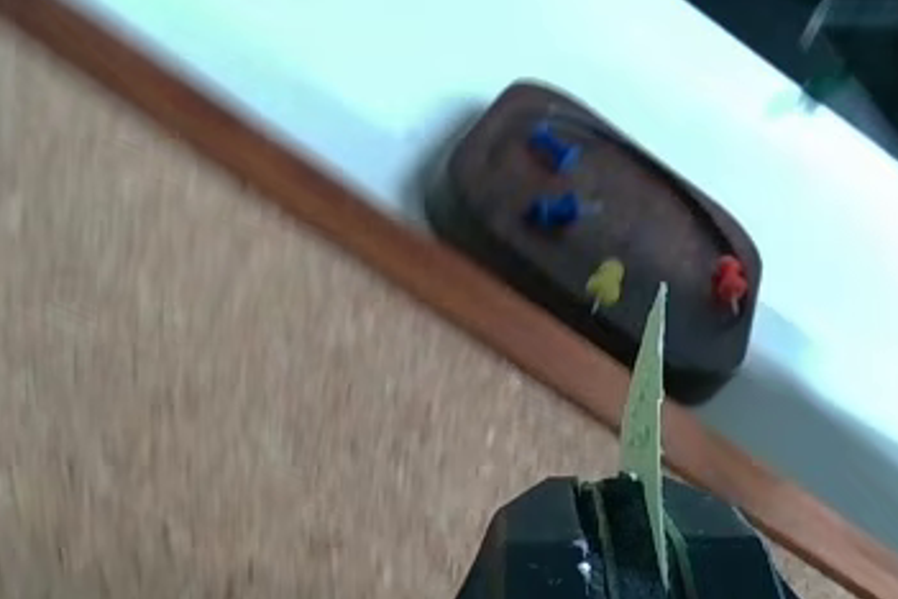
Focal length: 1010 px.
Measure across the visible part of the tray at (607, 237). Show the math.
True size: about 9.2 cm
Endpoints: (457, 133), (747, 334)
Size in the image = sqrt((747 - 457)^2 + (334 - 133)^2) = 353 px
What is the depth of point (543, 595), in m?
0.069
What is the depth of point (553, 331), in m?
0.220
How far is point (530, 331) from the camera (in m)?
0.217
